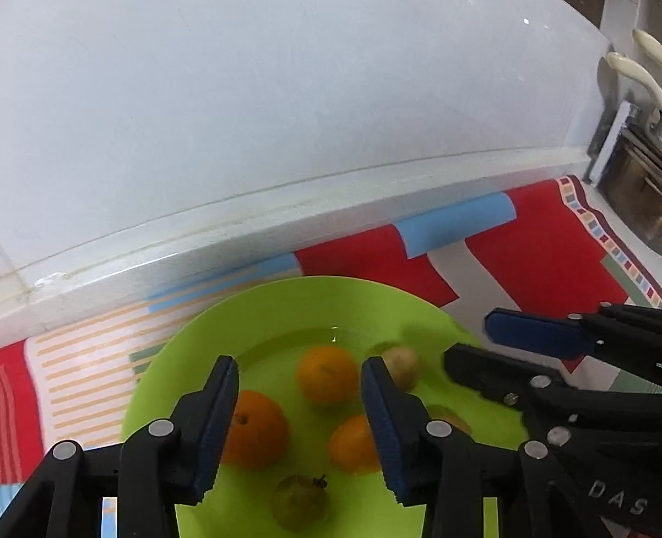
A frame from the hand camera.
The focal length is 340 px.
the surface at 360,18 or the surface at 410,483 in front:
surface at 410,483
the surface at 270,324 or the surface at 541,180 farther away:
surface at 541,180
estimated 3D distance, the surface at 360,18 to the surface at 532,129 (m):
0.259
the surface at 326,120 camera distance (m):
0.195
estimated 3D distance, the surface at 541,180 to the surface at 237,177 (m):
0.363
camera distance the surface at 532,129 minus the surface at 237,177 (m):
0.113
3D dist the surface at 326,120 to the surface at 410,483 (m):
0.192
